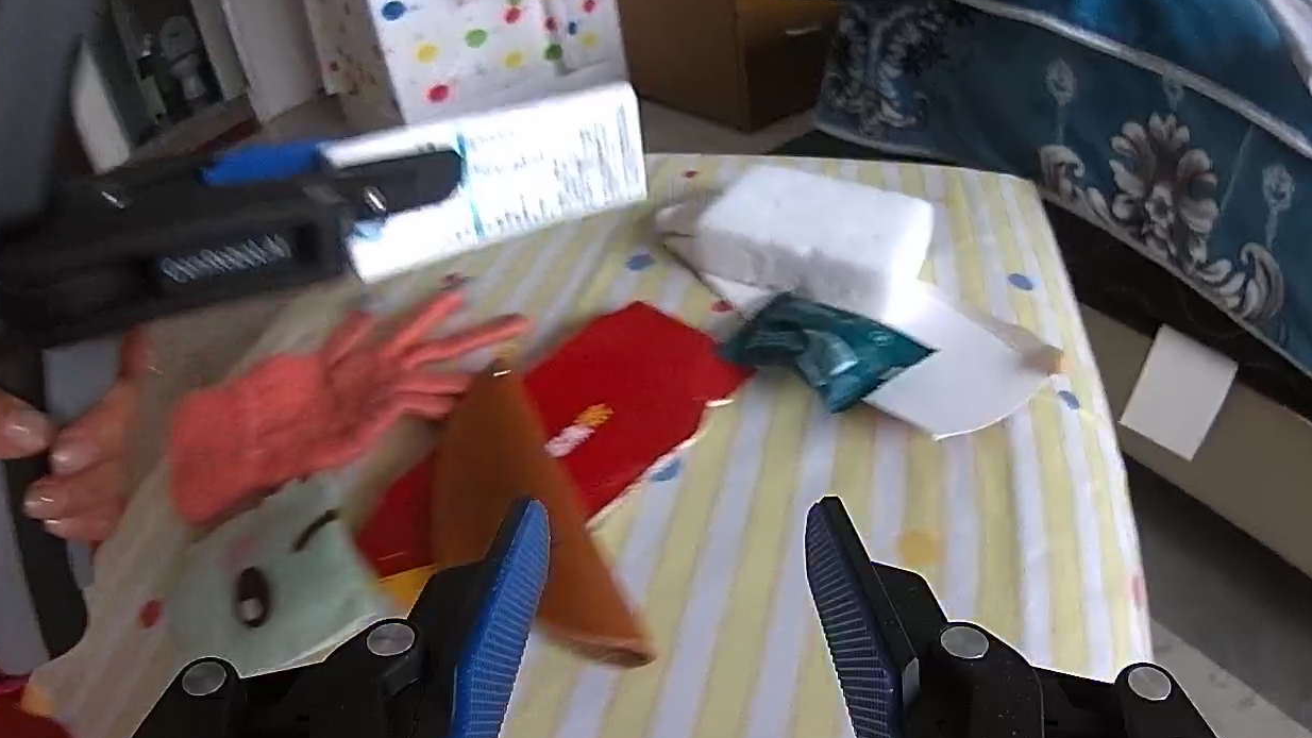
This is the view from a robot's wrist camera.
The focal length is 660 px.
[request] Tapping the orange knitted glove on its right side as the camera sees it: will that move the orange knitted glove away from the white foam block @ (835, 241)?
[reply] yes
[request] Is a leftward sweep from the image centre the one that risks meeting the orange knitted glove?
[reply] yes
[request] Picture this frame reflected across its vertical center line. On which side of the red paper packet @ (622, 395), left or right, does the white foam block @ (835, 241) land?
[reply] left
